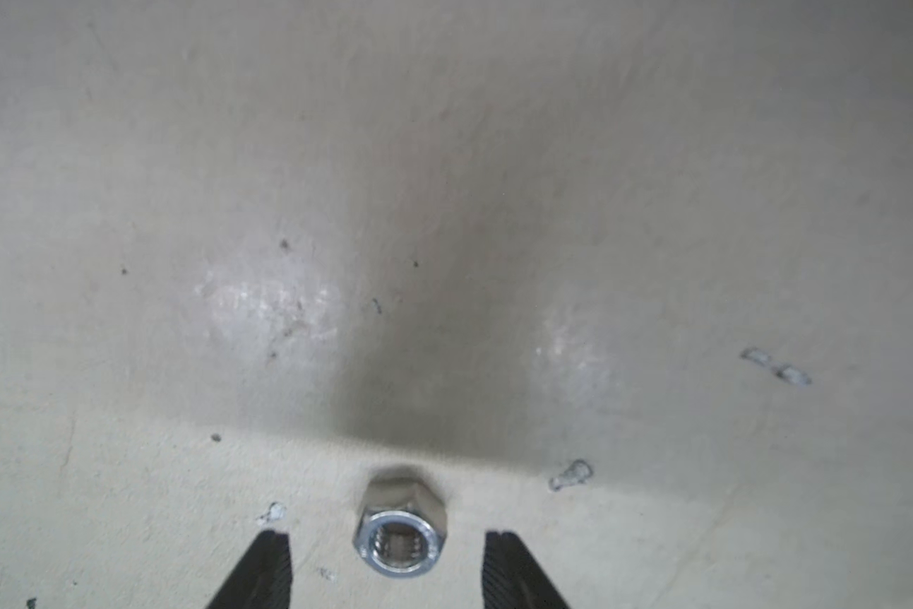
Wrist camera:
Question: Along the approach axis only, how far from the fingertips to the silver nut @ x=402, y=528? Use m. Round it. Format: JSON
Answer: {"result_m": 0.02}

